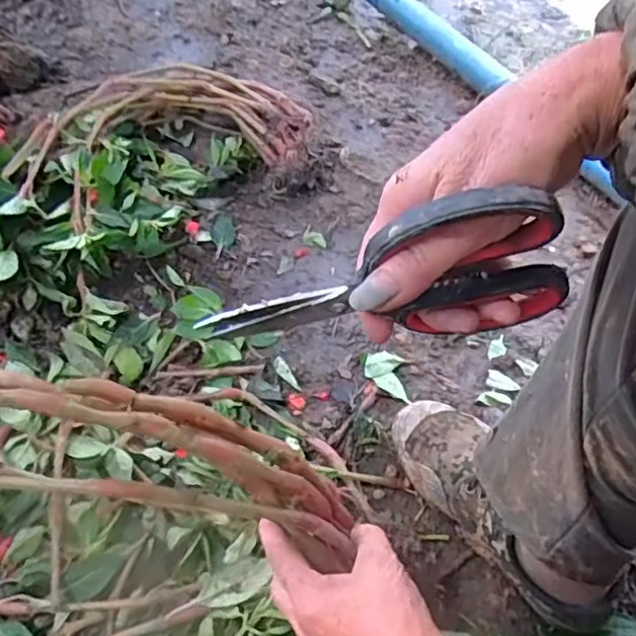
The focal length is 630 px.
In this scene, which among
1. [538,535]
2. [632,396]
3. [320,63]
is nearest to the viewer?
[632,396]

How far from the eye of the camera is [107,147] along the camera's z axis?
0.75m

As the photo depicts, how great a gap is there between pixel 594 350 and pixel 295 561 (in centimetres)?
21.6

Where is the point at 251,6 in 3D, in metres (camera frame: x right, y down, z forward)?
(-0.122, -0.573, 1.163)

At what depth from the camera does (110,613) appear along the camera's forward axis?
500mm

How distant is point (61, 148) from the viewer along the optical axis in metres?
0.77

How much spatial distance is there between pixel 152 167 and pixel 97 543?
0.47m

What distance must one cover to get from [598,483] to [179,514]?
34.2 centimetres

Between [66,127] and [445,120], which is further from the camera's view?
[445,120]

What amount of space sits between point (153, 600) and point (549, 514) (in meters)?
0.31

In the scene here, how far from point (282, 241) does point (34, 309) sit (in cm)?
29.4

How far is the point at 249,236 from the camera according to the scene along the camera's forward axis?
0.78 meters

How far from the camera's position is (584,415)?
373 millimetres

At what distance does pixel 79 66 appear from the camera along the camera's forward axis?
985 mm

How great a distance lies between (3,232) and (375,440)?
45.4 centimetres

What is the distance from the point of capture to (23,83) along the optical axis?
94.3 cm

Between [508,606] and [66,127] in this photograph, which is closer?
[508,606]

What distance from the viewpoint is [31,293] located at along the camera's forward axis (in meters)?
0.71

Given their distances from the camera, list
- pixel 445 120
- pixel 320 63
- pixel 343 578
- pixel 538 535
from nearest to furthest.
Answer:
1. pixel 343 578
2. pixel 538 535
3. pixel 445 120
4. pixel 320 63

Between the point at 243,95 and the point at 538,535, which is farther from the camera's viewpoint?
the point at 243,95

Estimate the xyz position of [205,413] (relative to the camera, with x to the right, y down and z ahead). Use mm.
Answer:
(-68, 58, 383)

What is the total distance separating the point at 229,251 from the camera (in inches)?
29.82

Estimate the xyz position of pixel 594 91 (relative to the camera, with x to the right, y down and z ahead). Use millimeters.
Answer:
(102, -83, 232)
